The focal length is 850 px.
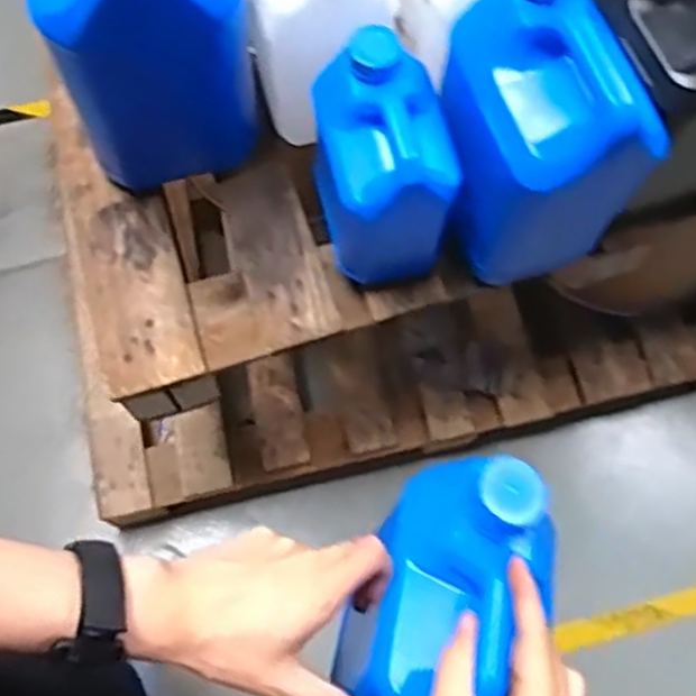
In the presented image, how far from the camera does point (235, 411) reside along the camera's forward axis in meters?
1.38

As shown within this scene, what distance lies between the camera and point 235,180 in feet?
2.92

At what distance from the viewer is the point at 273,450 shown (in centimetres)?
135.5

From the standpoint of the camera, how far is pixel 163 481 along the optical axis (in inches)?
52.45

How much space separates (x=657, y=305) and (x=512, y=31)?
2.918ft

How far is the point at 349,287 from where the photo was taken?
0.87 metres

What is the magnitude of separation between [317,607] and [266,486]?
858mm

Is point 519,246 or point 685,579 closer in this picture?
point 519,246

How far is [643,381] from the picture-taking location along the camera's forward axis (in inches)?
55.81

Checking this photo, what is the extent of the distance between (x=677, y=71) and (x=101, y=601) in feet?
1.83

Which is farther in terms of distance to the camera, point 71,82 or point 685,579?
point 685,579

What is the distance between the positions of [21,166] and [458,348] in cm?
91.8

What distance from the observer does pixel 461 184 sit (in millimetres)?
709

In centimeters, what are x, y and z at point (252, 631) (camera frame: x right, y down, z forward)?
(-5.2, 14.8, 49.0)

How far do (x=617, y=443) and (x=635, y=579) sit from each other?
235mm

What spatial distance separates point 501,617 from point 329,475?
34.87 inches

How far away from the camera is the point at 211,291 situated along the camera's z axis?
0.87 metres

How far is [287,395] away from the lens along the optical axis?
136.7 centimetres

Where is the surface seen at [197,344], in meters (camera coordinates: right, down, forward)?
(-0.148, -0.009, 0.845)

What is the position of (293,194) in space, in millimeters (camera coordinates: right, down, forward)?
(-58, -166, 887)
